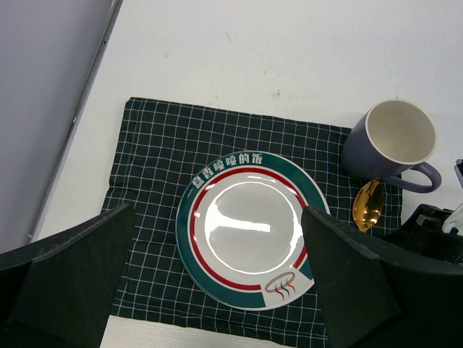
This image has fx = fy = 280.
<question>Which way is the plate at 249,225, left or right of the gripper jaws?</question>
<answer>Right.</answer>
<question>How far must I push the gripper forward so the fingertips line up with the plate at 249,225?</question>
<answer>~106 mm.</answer>
